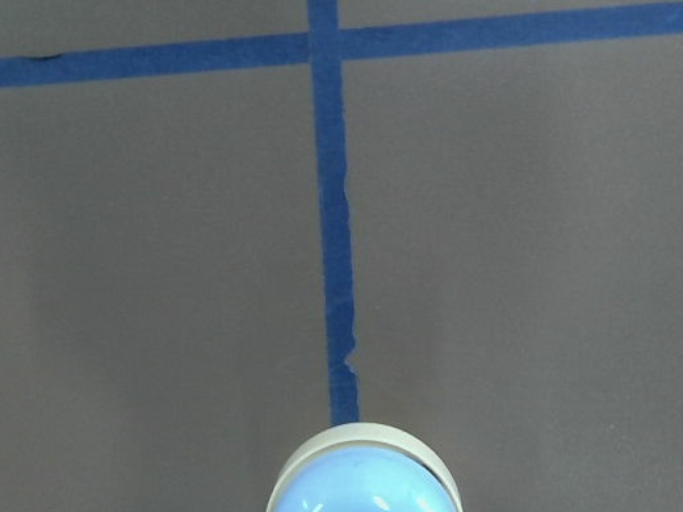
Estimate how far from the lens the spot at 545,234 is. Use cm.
20.1cm.
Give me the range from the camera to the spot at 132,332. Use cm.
Depth: 21.3cm.
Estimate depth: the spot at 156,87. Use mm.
Maybe 209mm.
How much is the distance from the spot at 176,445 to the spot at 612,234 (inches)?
It comes to 6.5in.
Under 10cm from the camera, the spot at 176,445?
No.
